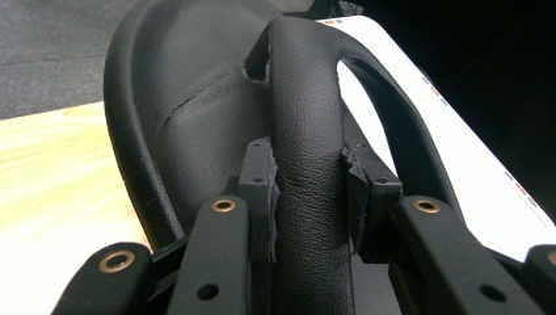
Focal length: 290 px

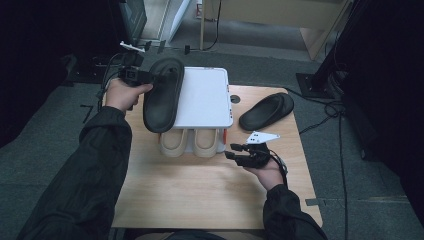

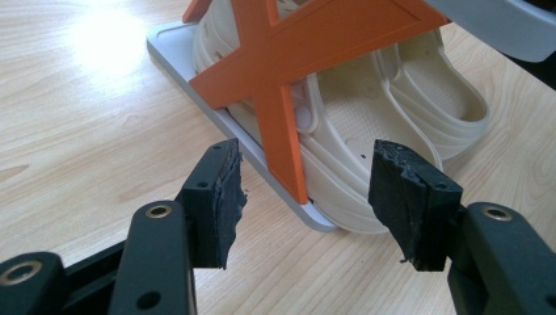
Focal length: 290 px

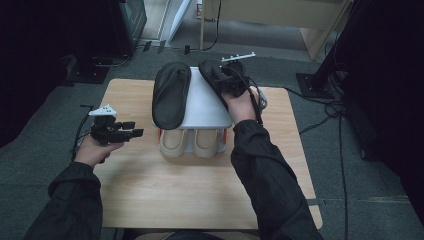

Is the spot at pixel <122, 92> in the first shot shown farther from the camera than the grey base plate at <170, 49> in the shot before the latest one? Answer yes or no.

No.

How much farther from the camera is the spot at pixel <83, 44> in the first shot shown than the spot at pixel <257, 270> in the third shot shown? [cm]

91.2 centimetres.

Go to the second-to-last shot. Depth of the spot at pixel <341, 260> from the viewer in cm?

20.8 centimetres.

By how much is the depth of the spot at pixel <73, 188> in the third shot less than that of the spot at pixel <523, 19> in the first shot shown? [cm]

70.8 centimetres.

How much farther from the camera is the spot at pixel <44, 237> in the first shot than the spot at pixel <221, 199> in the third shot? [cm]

17.0 centimetres.

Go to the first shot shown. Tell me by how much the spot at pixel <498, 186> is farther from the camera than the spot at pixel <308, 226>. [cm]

15.0 centimetres.

